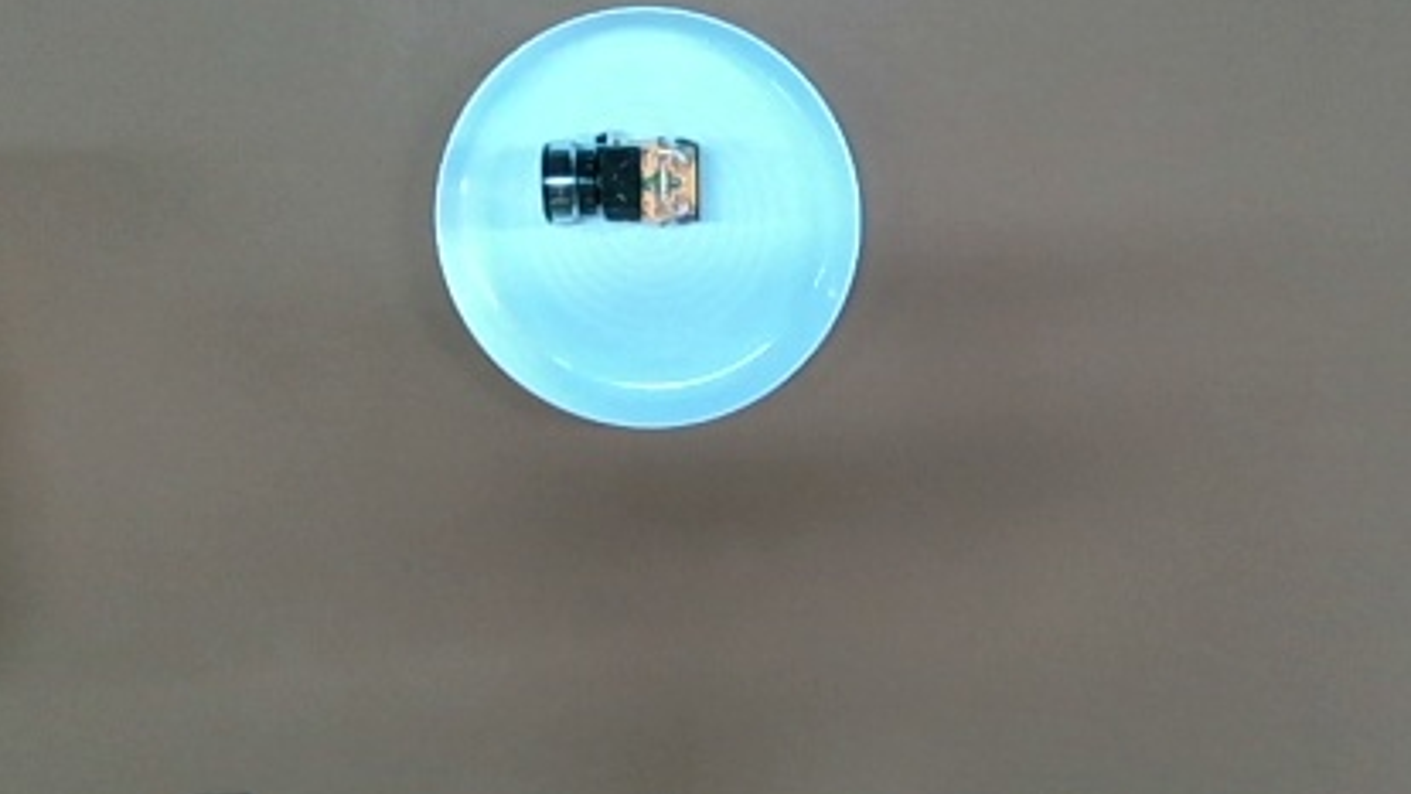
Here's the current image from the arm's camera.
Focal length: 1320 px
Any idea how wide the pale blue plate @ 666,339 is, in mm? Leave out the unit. 186
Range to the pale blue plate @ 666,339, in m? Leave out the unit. 0.604
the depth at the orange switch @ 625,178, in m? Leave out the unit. 0.560
